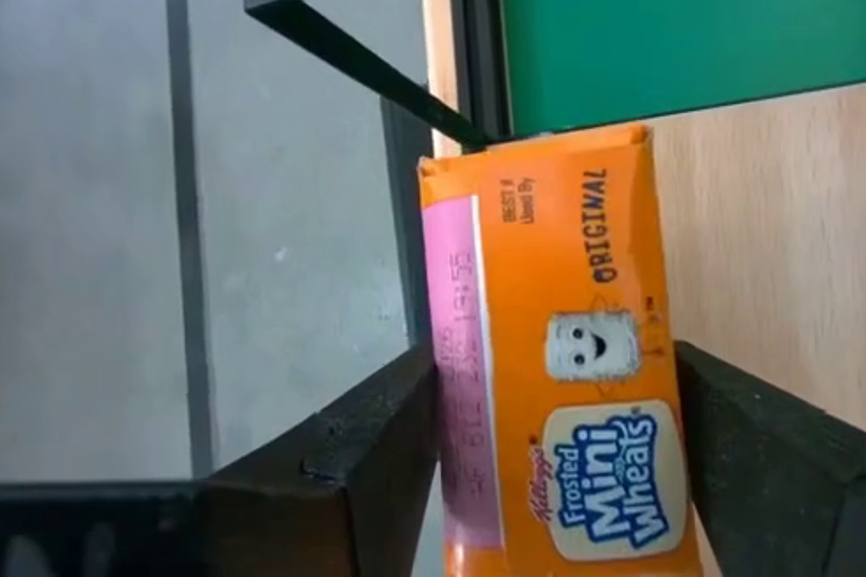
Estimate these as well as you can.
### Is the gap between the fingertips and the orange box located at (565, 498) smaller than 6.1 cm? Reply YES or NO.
YES.

